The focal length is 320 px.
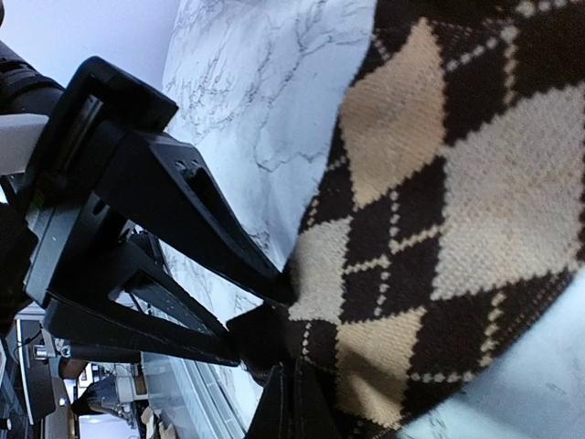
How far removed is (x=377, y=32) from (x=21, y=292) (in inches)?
5.98

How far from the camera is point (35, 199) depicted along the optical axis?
77mm

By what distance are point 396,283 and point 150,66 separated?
67.1 cm

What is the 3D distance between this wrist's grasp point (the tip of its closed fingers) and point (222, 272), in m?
0.04

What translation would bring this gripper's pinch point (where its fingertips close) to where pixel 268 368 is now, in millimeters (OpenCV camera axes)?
(-8, 10, 26)

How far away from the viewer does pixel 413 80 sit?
73mm

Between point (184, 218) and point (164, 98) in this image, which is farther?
point (164, 98)

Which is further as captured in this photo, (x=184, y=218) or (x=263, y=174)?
(x=263, y=174)

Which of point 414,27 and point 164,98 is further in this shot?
point 164,98

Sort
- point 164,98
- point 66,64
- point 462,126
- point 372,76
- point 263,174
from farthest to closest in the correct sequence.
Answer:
point 66,64 → point 263,174 → point 164,98 → point 372,76 → point 462,126

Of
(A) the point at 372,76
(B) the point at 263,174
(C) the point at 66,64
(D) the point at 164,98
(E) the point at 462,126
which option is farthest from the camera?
(C) the point at 66,64

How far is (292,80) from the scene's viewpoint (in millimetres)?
135

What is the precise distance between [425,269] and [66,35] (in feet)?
2.41

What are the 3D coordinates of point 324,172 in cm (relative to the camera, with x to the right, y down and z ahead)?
(1.3, -1.5, 10.3)

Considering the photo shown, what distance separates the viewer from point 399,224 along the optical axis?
0.261 feet

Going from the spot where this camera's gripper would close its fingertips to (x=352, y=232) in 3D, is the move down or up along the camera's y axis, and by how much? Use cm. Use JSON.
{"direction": "up", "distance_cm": 4.7}

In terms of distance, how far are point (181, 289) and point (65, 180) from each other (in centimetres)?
7.6

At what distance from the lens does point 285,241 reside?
13.5 centimetres

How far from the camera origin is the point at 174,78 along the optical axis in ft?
1.39

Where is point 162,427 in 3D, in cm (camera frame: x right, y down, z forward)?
(-23.6, 40.2, 48.2)

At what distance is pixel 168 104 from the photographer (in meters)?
0.12

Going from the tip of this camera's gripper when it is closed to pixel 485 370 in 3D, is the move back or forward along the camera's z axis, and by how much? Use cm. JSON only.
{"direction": "back", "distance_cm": 3.7}

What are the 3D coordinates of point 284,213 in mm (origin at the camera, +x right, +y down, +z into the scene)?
(0, -2, 137)

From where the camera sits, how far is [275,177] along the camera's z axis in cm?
14.5

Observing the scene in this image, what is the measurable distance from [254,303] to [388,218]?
9.8 centimetres

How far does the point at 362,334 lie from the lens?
0.09m

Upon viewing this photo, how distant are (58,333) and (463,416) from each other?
12.8cm
